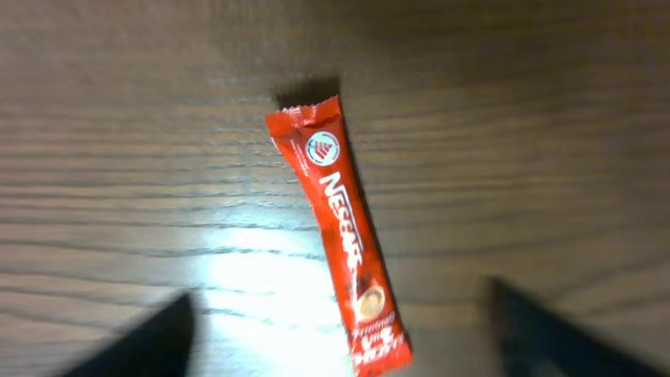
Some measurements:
<question>does the gripper need to shift left to line up with the red stick packet</question>
<answer>Yep.</answer>
